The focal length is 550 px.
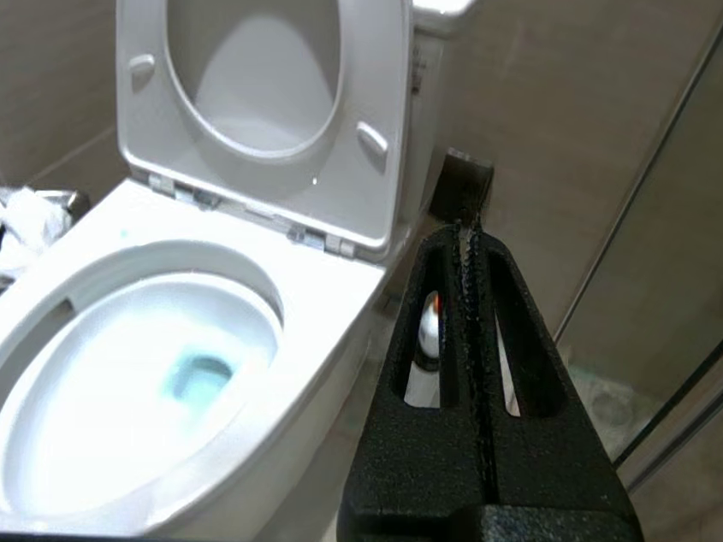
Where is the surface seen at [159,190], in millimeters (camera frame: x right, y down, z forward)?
(-284, -115, 807)

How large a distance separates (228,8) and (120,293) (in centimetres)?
39.5

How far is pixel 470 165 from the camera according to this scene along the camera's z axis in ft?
3.110

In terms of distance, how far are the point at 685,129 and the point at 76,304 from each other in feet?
2.788

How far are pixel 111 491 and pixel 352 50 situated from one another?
0.559 meters

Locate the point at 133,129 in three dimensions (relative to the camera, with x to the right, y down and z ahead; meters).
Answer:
(-0.303, -0.190, 0.763)

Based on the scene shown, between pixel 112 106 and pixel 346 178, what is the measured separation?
69.4 cm

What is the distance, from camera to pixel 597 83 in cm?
77.8

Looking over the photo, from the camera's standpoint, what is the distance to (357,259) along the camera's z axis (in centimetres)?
75.5

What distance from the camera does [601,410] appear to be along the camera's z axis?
108.2 centimetres

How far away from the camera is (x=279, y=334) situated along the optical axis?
740 millimetres

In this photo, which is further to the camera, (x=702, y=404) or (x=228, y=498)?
(x=228, y=498)

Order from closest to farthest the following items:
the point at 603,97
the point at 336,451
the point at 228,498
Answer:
the point at 228,498, the point at 603,97, the point at 336,451

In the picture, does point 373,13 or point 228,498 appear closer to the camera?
point 373,13

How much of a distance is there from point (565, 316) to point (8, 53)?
3.501 ft

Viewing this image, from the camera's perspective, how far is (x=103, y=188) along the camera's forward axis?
1.200m

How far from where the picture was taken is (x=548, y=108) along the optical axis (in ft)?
2.740

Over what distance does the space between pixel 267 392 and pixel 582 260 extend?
0.655m

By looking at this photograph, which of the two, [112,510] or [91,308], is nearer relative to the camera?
[112,510]

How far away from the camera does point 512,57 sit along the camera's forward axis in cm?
80.9

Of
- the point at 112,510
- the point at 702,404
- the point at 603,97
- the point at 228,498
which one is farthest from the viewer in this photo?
the point at 603,97

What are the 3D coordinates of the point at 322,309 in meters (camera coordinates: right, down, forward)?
(-0.046, 0.047, 0.697)

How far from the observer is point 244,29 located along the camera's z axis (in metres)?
0.673
